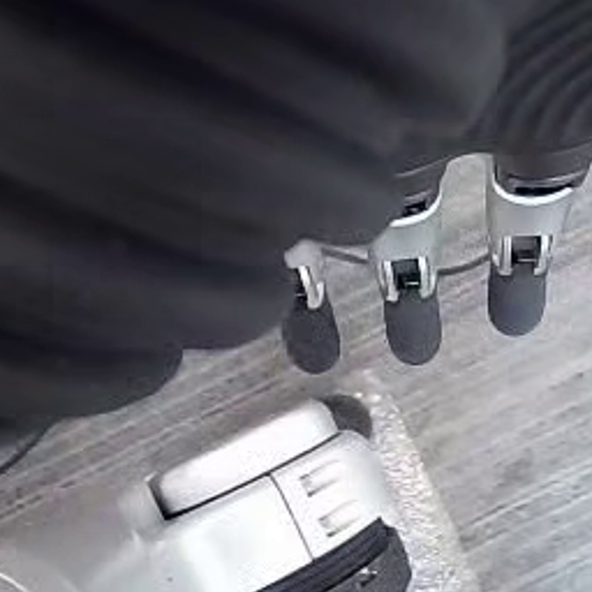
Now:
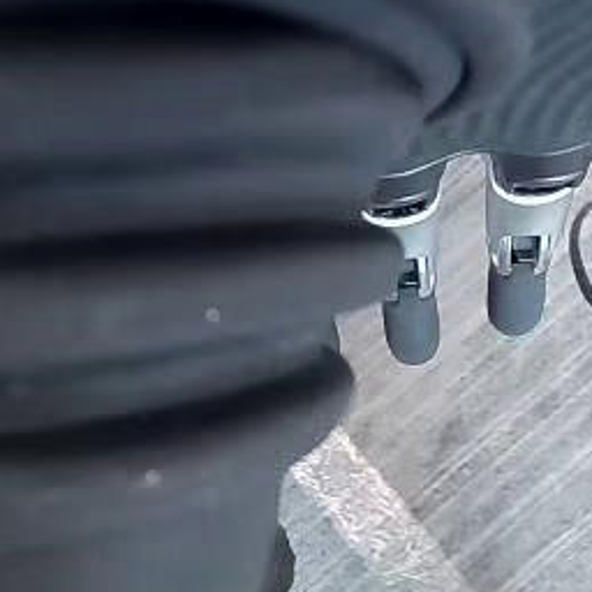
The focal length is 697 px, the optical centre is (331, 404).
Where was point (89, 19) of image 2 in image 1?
on the gripper
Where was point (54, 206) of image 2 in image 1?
on the gripper
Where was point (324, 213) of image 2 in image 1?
on the gripper
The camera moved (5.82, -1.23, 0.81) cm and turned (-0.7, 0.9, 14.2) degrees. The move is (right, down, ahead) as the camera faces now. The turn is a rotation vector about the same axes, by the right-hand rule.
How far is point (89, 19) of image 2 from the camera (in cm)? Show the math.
Match in image 1: it moves with the camera, so can't triangulate
Depth ~ 4.1 cm
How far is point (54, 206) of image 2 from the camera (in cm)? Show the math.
Match in image 1: it moves with the camera, so can't triangulate
Depth ~ 4.5 cm
